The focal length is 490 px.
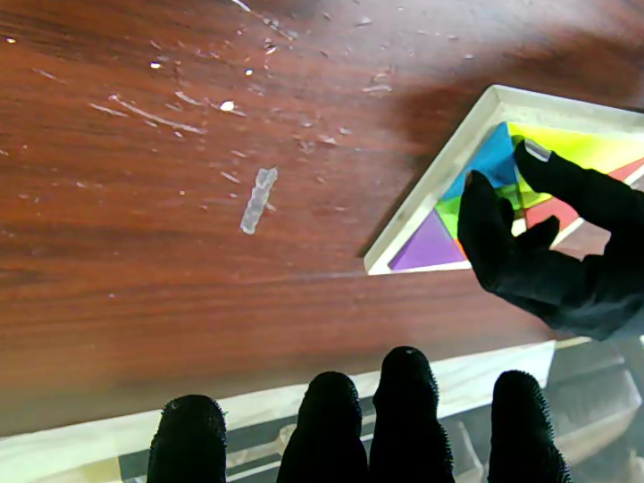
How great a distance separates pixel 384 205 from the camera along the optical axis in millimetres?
293

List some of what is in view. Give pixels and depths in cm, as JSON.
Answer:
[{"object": "purple triangle", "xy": [430, 245], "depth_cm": 33.4}]

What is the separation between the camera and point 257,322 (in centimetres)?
40.6

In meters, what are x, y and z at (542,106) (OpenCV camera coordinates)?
(0.108, -0.067, 0.229)

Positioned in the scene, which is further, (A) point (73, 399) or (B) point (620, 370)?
(B) point (620, 370)

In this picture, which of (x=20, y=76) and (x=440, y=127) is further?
(x=440, y=127)

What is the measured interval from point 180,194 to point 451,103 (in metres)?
0.133

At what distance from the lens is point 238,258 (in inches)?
12.19

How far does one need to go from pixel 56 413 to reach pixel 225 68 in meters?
0.414

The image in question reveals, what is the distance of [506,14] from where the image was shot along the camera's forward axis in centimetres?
18.8

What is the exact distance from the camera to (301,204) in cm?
27.4

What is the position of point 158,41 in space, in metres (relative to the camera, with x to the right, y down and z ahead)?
(-0.051, -0.065, 0.176)

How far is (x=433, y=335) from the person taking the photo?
22.22 inches

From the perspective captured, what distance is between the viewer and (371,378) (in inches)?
25.51

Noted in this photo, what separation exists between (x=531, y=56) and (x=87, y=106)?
0.582ft

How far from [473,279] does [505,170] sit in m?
0.196

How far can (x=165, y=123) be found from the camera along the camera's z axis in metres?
0.207
